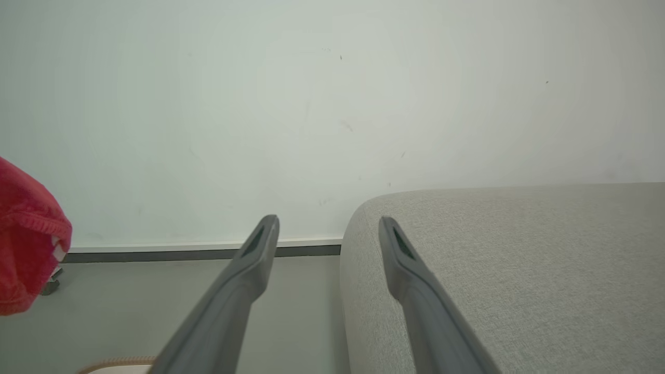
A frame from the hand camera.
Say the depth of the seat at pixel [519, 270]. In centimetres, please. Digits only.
28.1
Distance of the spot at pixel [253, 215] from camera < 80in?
yes
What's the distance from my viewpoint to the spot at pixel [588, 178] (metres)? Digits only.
0.791
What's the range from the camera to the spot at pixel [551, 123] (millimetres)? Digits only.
697
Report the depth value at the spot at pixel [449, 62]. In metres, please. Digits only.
0.617
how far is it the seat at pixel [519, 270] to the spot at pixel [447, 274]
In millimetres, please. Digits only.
80
